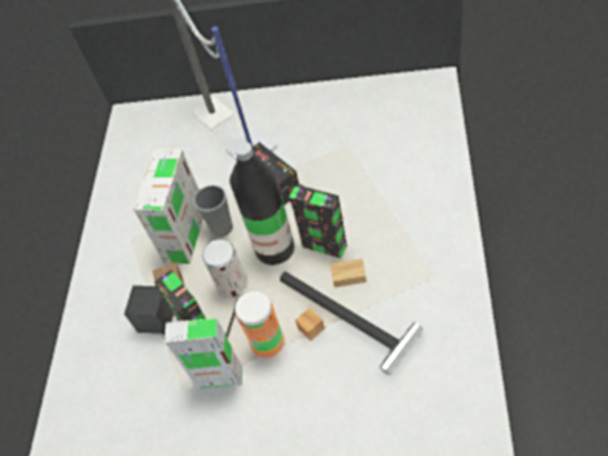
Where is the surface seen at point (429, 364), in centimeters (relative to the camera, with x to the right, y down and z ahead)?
(22.9, 25.1, 125.4)

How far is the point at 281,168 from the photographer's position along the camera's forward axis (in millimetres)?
1490

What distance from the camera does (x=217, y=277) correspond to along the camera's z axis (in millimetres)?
1337

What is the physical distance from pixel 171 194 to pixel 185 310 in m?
0.26

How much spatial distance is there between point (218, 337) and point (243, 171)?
30.0 centimetres

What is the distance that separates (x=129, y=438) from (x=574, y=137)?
6.304 feet

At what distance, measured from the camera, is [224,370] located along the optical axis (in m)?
1.23

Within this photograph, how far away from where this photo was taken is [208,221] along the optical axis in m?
1.45

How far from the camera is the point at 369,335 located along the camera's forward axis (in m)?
1.29

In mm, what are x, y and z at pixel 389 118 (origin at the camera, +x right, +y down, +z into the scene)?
(199, -254, 1634)

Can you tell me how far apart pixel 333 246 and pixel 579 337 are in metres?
1.04

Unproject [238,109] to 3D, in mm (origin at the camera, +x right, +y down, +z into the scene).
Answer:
(-145, -260, 1527)

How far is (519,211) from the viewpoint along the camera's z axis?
7.674ft

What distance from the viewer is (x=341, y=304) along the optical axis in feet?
4.37

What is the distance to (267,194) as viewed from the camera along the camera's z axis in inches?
49.73

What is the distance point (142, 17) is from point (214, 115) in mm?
279

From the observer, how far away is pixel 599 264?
2.17m
